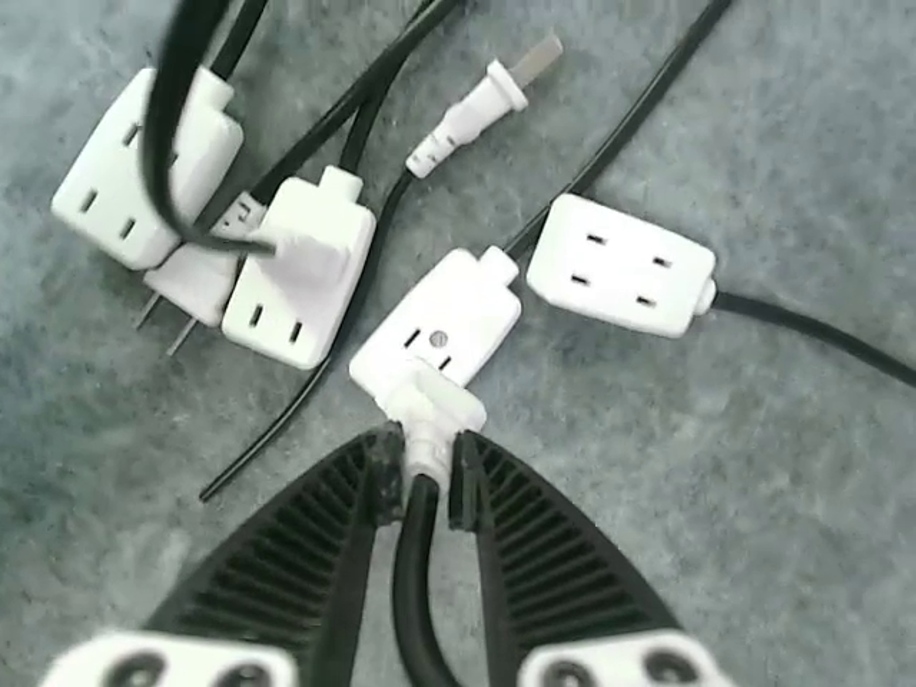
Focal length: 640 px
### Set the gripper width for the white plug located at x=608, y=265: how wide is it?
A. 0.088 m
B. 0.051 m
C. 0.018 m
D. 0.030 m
D

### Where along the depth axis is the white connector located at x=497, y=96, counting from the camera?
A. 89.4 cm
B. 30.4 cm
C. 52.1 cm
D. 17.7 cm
D

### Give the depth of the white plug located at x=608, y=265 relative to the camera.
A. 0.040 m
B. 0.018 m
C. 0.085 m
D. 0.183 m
D

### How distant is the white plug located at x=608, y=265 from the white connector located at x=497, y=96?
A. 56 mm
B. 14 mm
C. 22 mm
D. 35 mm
A

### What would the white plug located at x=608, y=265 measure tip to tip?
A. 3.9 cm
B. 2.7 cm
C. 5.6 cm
C

